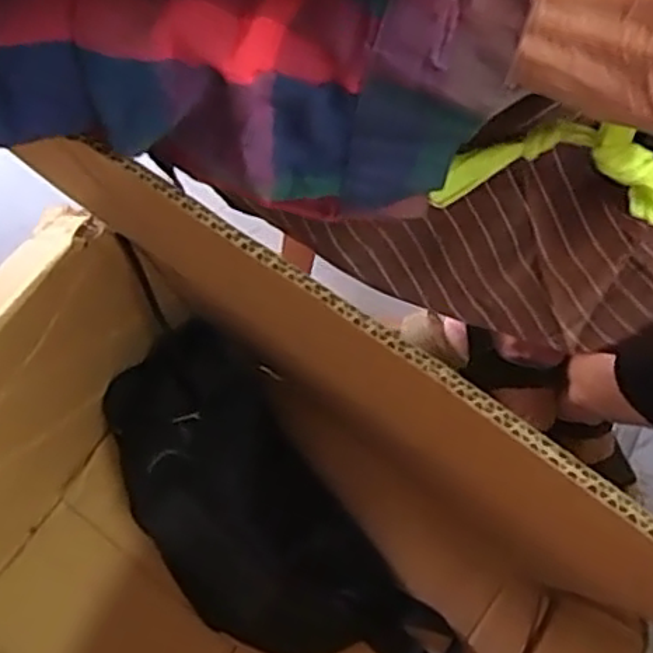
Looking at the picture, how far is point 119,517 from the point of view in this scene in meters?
0.714

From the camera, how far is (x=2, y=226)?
1.096 meters

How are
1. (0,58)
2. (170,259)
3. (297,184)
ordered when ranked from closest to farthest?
(0,58)
(297,184)
(170,259)

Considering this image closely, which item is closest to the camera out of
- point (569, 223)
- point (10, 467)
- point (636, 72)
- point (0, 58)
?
point (636, 72)

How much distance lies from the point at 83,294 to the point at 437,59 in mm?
421

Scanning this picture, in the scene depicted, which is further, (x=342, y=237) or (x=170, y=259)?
(x=170, y=259)

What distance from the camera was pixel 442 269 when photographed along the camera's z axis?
1.302 ft

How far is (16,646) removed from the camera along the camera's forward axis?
68.4 centimetres

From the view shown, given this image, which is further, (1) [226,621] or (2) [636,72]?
(1) [226,621]

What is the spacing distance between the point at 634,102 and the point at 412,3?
0.222 feet

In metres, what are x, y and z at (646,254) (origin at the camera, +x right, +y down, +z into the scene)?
(0.155, -0.035, 0.379)

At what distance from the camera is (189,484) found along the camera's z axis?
63.5 centimetres

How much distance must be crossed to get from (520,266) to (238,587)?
1.196ft

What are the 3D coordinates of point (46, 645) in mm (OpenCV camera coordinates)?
(-237, 270, 686)

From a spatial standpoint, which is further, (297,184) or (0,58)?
(297,184)

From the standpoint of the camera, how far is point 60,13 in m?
0.230

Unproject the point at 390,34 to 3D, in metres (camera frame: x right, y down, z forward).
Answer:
(0.018, -0.082, 0.219)

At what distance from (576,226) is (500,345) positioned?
37.7cm

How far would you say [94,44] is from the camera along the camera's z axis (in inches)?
9.03

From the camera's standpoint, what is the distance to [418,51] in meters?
0.219

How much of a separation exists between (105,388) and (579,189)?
0.459 metres

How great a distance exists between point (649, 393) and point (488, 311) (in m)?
0.252

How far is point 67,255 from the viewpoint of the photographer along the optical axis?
536 mm
